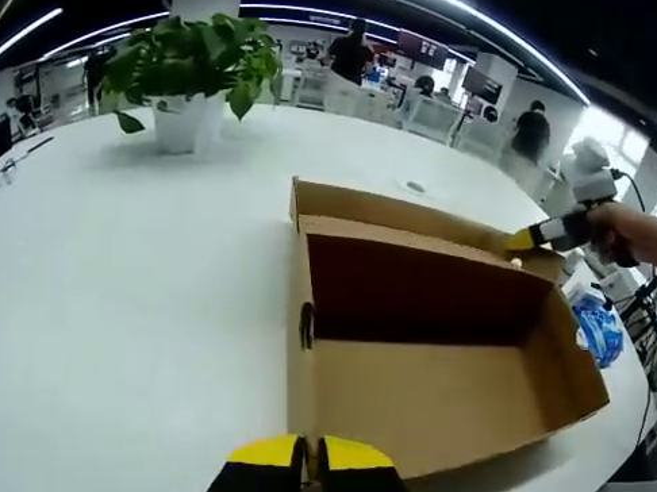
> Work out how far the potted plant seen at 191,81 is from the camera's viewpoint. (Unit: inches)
14.7 in
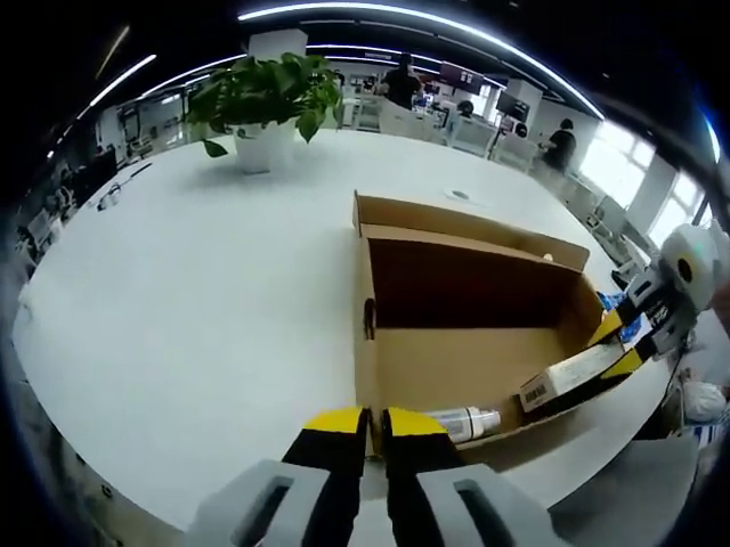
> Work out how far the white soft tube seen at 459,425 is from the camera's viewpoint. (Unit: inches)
6.2 in
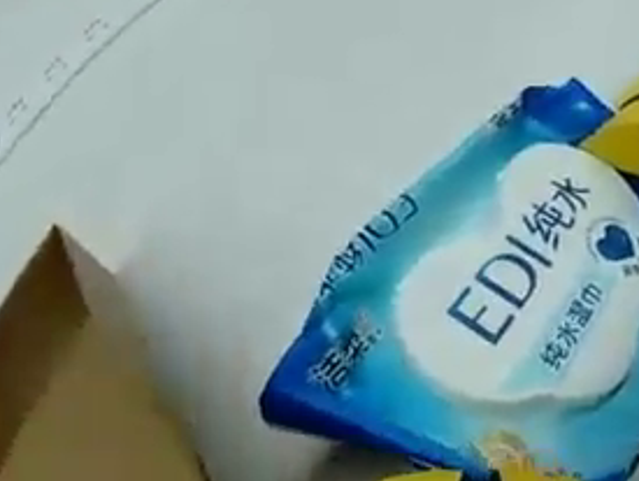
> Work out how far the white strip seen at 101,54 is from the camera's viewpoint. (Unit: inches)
12.3 in
